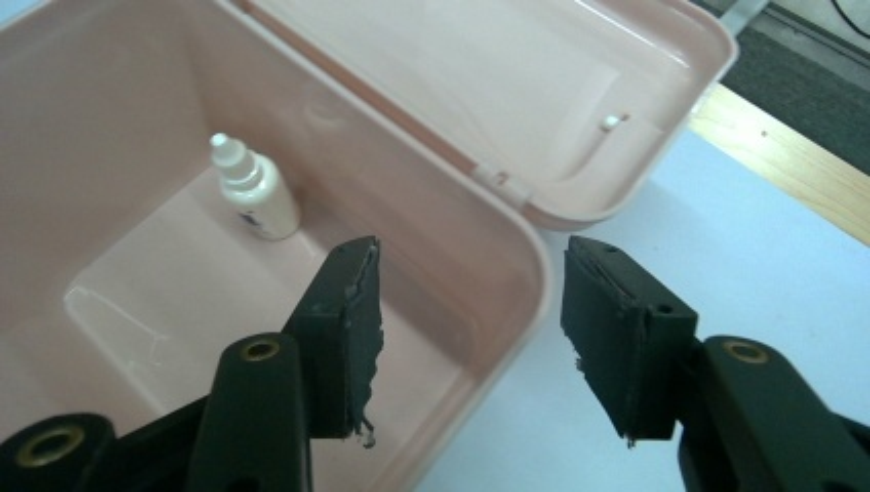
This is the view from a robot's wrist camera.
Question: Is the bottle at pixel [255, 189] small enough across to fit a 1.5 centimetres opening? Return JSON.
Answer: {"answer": false}

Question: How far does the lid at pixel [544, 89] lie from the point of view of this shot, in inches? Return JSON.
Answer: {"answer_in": 8.3}

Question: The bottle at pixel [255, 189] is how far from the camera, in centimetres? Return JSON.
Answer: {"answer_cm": 22.1}

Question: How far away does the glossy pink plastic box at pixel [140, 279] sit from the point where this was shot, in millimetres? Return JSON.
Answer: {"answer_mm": 256}

